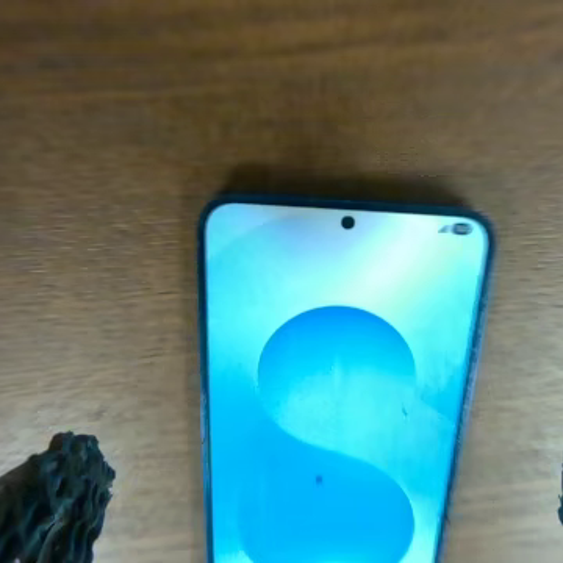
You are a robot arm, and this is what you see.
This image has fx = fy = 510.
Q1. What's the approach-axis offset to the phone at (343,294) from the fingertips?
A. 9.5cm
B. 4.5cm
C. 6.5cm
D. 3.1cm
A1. B.

